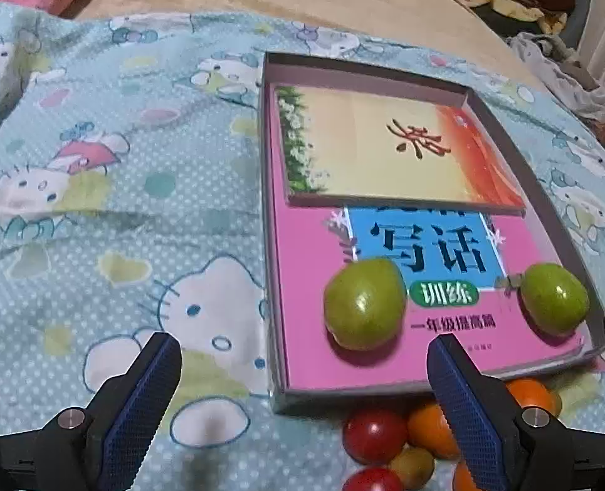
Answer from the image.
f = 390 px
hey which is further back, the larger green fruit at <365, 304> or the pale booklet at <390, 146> pale booklet
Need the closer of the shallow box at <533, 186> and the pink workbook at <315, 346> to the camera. pink workbook
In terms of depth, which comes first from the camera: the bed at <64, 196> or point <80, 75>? bed at <64, 196>
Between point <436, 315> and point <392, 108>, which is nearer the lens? point <436, 315>
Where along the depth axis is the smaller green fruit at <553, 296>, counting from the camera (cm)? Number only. 20.4
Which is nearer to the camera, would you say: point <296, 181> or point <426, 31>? point <296, 181>
